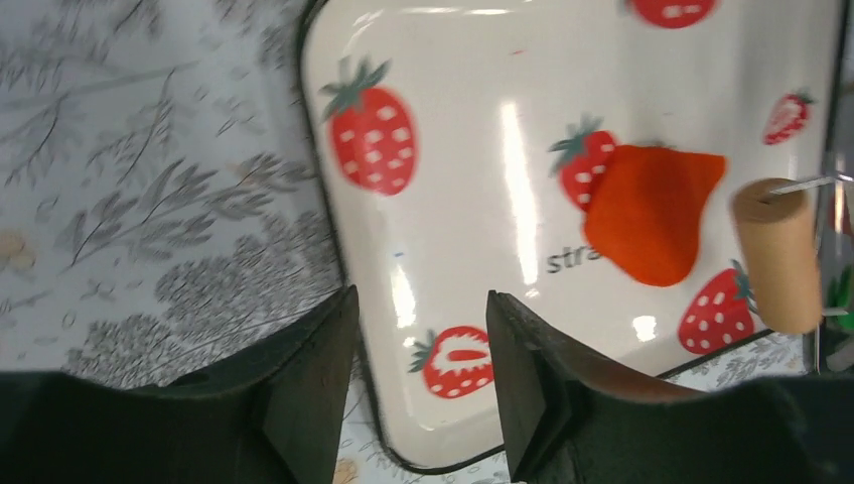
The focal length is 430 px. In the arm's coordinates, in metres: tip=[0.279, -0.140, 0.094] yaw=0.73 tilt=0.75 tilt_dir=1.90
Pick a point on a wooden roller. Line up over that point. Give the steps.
Wooden roller: pixel (772, 217)
Spot straight below the gripper: (371, 254)
Offset right in the picture ≈ 0.174 m
Offset up in the picture ≈ 0.023 m
Picture right, in the arm's axes = (cos(yaw), sin(yaw)) = (cos(0.73), sin(0.73)) = (0.745, 0.667)
Picture up, in the arm's axes = (-sin(yaw), cos(yaw)) = (-0.667, 0.745)
Move = offset right × picture right + offset up × picture up = 0.174 × (0.745, 0.667) + 0.023 × (-0.667, 0.745) = (0.114, 0.133) m
Target = tip + move = (0.279, -0.140) + (0.114, 0.133) = (0.393, -0.007) m
Distance to move = √(0.114² + 0.133²) = 0.175 m
Already lined up (within 0.02 m)? 0.175 ≥ 0.02, so no
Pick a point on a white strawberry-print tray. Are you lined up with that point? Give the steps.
White strawberry-print tray: pixel (449, 85)
Spot straight below the gripper: (371, 254)
Offset right in the picture ≈ 0.040 m
Offset up in the picture ≈ 0.084 m
Picture right, in the arm's axes = (cos(yaw), sin(yaw)) = (cos(0.73), sin(0.73)) = (0.745, 0.667)
Picture up, in the arm's axes = (-sin(yaw), cos(yaw)) = (-0.667, 0.745)
Move = offset right × picture right + offset up × picture up = 0.040 × (0.745, 0.667) + 0.084 × (-0.667, 0.745) = (-0.026, 0.089) m
Target = tip + move = (0.279, -0.140) + (-0.026, 0.089) = (0.253, -0.051) m
Distance to move = √((-0.026)² + 0.089²) = 0.093 m
Lined up (within 0.02 m)? 0.093 ≥ 0.02, so no
